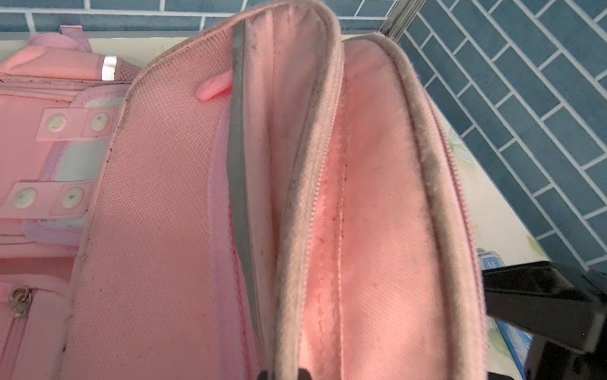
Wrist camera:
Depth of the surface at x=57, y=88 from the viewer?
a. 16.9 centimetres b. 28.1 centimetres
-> b
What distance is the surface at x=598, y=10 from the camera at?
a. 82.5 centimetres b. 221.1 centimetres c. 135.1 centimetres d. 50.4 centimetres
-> d
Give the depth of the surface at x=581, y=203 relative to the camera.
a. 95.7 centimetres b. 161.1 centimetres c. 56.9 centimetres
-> c
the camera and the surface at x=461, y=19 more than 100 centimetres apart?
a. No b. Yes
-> a
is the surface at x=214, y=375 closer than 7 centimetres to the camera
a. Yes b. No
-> b
